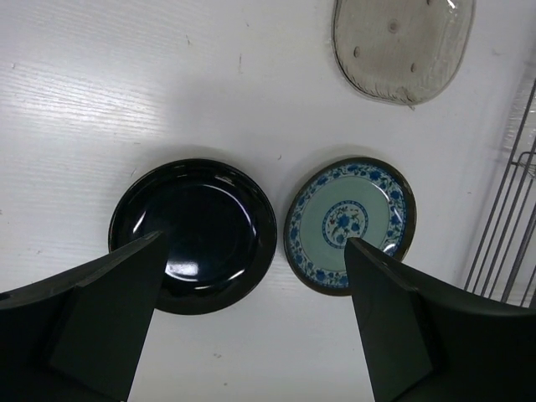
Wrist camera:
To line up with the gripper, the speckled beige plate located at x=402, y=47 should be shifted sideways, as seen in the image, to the left.
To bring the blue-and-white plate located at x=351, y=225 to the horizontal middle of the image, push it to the left.
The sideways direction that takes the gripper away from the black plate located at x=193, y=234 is right.
